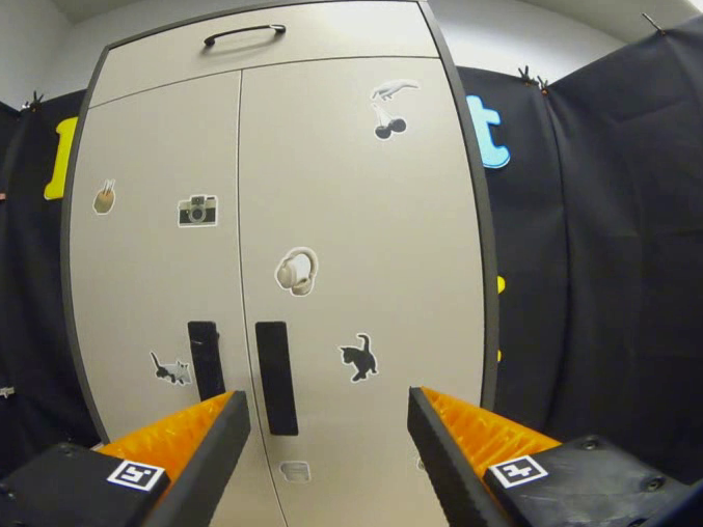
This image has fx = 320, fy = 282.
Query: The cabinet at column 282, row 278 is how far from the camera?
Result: About 30.8 centimetres.
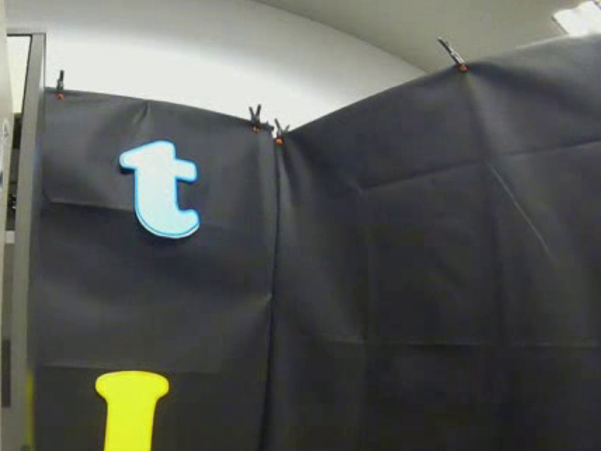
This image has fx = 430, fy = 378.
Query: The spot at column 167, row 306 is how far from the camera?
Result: About 79.5 centimetres.
